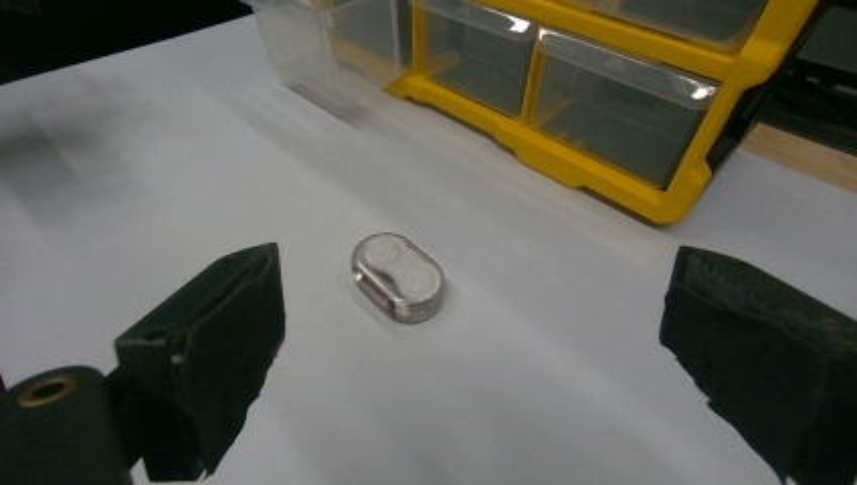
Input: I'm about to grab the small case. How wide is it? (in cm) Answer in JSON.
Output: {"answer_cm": 4.2}
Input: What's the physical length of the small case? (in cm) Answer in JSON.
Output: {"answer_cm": 6.4}
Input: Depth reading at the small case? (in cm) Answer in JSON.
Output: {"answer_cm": 26.0}
